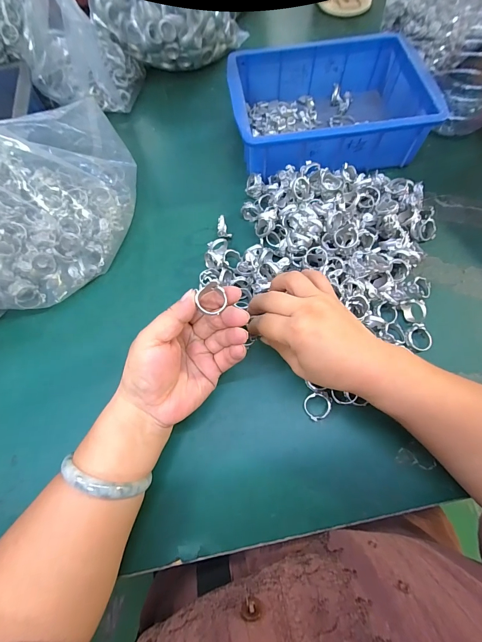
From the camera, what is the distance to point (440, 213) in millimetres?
375

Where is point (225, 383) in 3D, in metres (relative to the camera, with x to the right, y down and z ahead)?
(-0.016, 0.064, 0.303)

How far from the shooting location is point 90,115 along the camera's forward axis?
1.264ft

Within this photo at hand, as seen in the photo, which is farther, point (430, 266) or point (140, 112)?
point (140, 112)

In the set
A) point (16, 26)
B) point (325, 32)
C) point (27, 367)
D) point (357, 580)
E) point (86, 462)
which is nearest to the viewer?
point (357, 580)

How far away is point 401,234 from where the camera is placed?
0.33 m

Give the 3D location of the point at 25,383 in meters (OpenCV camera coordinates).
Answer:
(-0.224, 0.065, 0.310)

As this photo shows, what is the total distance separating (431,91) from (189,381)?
16.94 inches

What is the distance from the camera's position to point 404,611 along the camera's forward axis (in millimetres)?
162

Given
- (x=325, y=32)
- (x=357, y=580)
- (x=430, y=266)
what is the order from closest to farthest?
(x=357, y=580), (x=430, y=266), (x=325, y=32)

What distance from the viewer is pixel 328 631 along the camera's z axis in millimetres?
169

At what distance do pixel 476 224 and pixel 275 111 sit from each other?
31.4 cm

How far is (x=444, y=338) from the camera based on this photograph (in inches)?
12.36

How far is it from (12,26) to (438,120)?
545mm

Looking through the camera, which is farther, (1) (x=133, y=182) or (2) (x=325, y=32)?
(2) (x=325, y=32)

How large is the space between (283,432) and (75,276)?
0.913ft

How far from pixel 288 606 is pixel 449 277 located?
0.34 metres

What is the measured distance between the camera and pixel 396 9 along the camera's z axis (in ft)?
1.33

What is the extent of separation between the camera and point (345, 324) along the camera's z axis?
0.804 ft

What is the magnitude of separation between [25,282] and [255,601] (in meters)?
0.35

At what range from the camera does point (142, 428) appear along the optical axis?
22.9 centimetres

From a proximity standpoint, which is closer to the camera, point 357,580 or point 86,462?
point 357,580

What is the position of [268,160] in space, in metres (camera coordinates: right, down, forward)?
(0.034, -0.199, 0.368)
